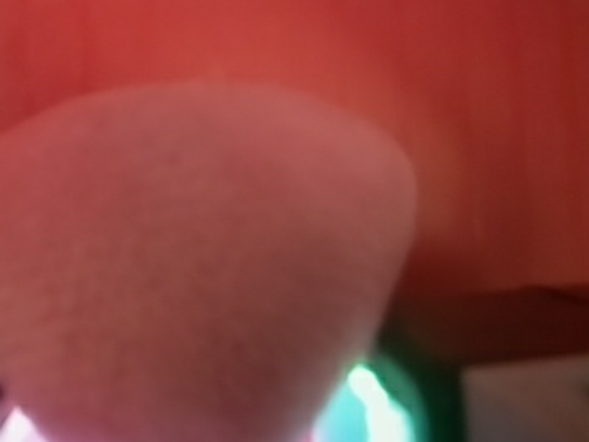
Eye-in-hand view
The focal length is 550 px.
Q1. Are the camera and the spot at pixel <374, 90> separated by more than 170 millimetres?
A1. Nope.

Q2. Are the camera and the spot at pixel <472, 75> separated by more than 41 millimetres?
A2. Yep.

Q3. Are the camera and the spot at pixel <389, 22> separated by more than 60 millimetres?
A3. Yep.

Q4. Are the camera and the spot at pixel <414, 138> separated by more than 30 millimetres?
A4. Yep.

